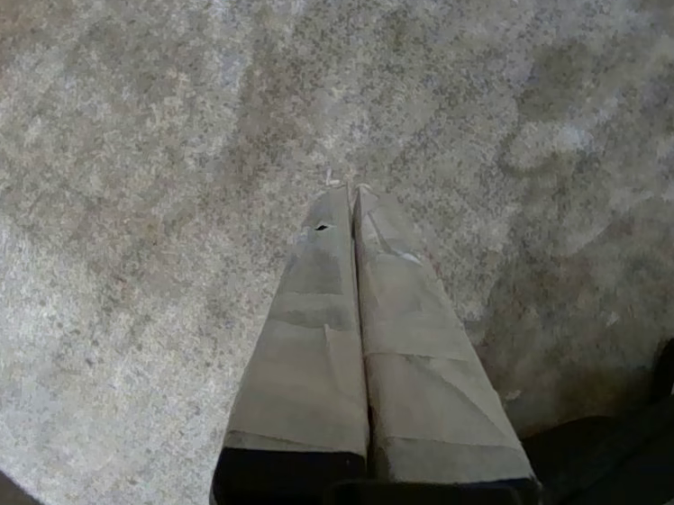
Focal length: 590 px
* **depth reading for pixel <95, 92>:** 19.7 inches.
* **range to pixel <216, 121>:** 20.0 inches.
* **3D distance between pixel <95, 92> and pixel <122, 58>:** 1.5 inches.
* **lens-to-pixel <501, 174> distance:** 20.7 inches.
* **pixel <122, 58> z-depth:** 19.5 inches.
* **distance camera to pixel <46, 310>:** 21.1 inches.
